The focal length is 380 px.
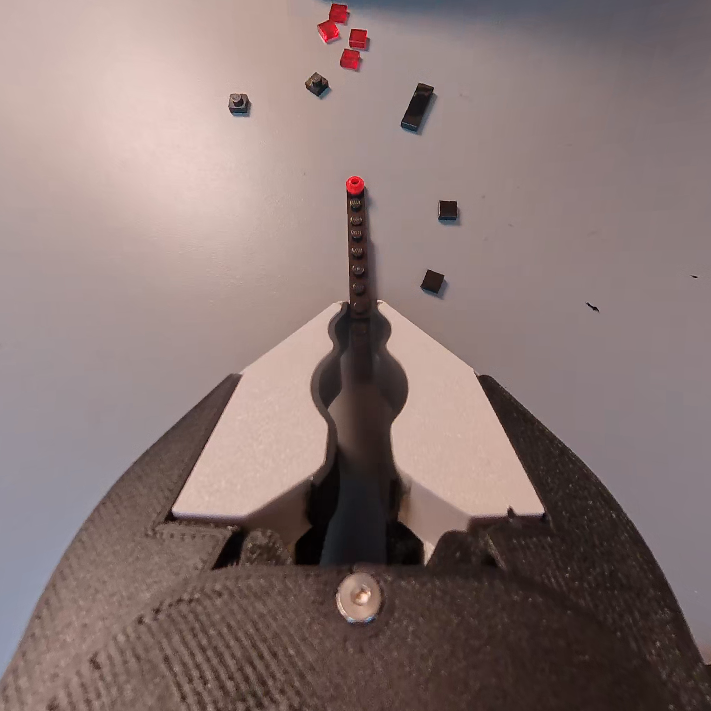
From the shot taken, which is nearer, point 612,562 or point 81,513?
point 612,562

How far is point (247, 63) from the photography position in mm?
180

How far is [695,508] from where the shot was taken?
13.7 centimetres

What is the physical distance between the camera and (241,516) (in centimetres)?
6.5

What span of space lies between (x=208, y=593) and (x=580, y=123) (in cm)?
22.1

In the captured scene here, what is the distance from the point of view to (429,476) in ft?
0.234

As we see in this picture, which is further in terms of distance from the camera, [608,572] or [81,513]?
[81,513]

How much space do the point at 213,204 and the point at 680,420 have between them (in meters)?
0.211

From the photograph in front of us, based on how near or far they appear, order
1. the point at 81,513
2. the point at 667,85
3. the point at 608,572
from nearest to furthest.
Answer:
the point at 608,572 → the point at 81,513 → the point at 667,85

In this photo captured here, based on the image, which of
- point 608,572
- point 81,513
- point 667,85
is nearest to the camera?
point 608,572

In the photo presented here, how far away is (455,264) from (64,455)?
0.173 m

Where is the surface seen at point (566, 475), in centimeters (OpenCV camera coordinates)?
(4.0, 2.3, 7.1)

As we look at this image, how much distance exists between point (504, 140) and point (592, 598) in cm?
17.9

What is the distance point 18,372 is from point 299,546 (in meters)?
0.132

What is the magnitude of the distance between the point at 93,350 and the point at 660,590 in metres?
0.185

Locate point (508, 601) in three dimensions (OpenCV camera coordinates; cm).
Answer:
(2.0, 3.3, 5.1)

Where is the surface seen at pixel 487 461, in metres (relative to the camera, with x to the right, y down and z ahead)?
(0.026, 0.021, 0.074)

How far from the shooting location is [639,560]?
0.194ft

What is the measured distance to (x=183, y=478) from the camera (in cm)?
7.1

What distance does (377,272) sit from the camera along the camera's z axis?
158 millimetres

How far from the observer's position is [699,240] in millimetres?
156

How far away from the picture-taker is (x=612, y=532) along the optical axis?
62 mm
